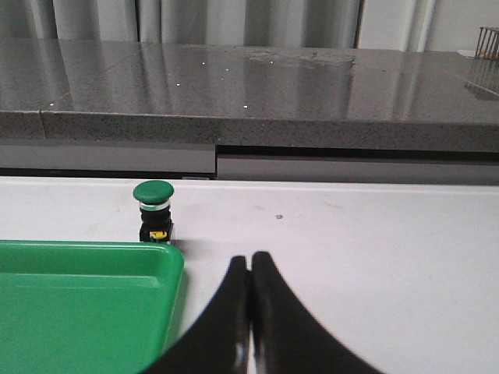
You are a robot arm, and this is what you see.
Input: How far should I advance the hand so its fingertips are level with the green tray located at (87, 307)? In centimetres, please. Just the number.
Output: 17.9
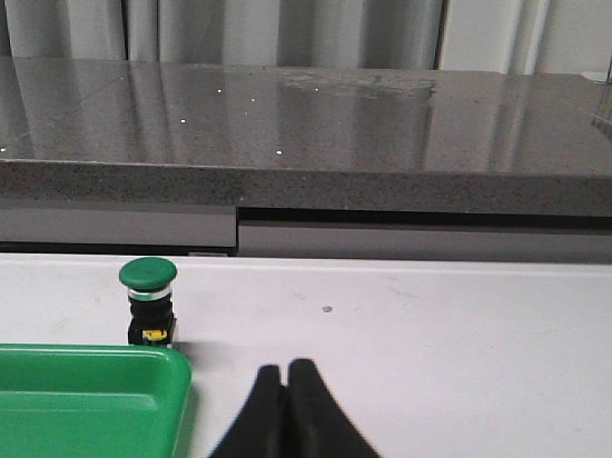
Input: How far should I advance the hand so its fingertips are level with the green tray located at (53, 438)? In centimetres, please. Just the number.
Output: 17.9
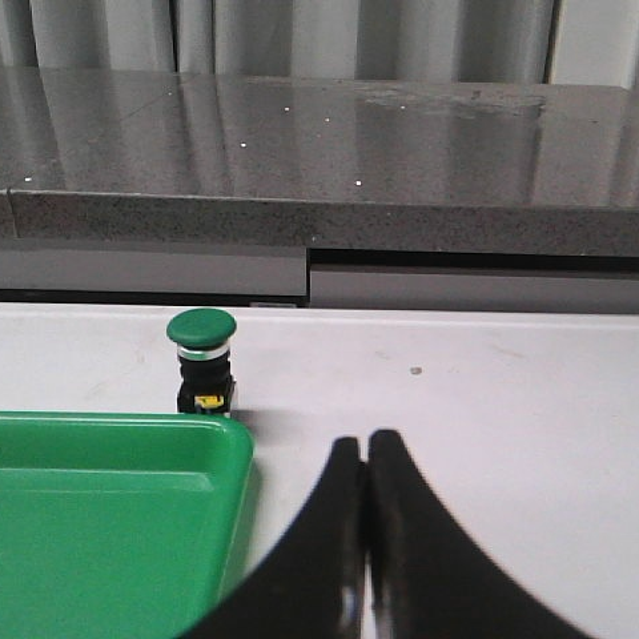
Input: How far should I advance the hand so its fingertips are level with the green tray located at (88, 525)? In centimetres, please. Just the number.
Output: 17.9
